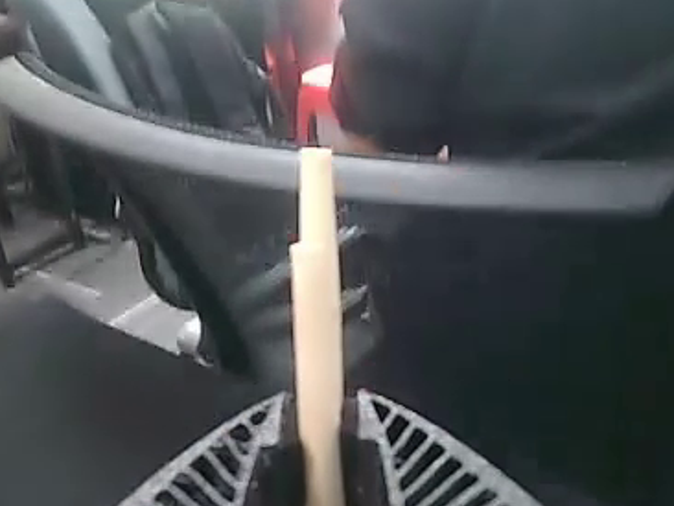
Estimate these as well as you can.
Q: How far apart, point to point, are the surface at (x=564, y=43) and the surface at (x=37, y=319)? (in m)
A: 0.405
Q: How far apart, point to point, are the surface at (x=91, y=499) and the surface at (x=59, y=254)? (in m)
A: 1.471
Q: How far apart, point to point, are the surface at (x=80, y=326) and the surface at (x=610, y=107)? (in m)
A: 0.383
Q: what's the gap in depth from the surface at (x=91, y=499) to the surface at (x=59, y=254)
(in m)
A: 1.390
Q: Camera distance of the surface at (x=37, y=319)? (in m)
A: 0.595
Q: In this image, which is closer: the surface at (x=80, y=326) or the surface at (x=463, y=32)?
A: surface at (x=463, y=32)
